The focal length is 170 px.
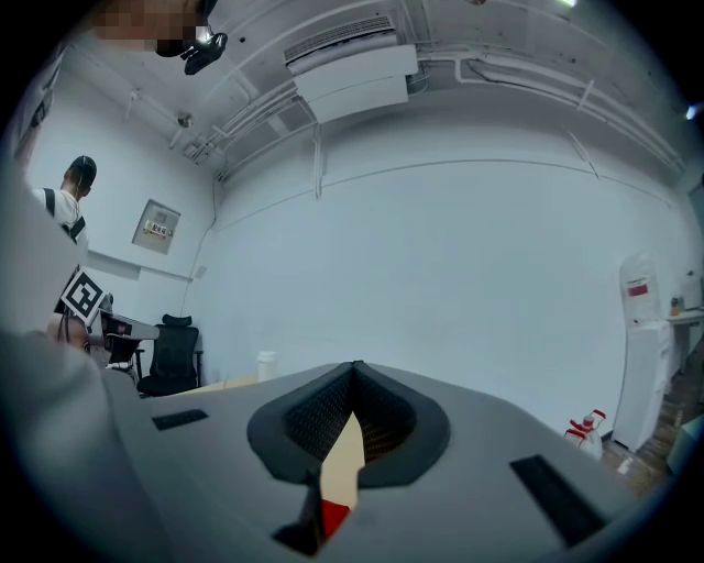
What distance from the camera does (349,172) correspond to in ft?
3.973

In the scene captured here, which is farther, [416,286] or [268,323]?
[268,323]

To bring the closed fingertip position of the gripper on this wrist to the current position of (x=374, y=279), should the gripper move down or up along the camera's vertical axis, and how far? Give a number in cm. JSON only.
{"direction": "up", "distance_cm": 5.9}

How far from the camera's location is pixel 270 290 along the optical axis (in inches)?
47.47

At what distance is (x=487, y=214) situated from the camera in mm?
800

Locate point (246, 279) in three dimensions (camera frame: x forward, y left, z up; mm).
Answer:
(1333, 941, 9)

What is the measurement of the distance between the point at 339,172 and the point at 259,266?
1050mm

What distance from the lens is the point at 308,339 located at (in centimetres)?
100.7

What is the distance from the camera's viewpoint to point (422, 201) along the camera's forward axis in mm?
954

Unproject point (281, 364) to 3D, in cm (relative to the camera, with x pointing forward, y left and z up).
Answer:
(103.3, 49.9, -58.2)

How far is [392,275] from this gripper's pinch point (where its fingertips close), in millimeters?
852

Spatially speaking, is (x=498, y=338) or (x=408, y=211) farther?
(x=408, y=211)

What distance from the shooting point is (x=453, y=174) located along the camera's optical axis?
921 millimetres

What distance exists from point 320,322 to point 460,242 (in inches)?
37.48

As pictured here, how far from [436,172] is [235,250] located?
1.913m

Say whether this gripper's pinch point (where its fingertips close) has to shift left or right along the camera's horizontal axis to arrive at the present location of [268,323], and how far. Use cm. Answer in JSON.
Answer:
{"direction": "left", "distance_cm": 61.9}

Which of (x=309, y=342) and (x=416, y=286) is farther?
(x=309, y=342)

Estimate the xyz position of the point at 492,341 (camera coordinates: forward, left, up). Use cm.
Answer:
(67.1, -70.5, -30.8)

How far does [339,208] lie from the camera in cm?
115.3

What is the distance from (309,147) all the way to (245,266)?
141.9 cm

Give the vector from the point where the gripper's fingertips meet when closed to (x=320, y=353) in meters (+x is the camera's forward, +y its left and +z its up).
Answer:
(0.853, 0.190, -0.391)

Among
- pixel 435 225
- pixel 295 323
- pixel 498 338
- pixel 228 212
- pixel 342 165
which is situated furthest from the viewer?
pixel 228 212

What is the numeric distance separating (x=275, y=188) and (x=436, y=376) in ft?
6.658

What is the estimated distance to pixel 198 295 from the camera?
1621 millimetres

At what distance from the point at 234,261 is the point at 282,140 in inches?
59.36

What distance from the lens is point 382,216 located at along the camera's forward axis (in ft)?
3.359

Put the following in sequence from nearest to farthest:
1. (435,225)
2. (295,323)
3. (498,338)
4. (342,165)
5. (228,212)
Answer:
1. (498,338)
2. (435,225)
3. (295,323)
4. (342,165)
5. (228,212)
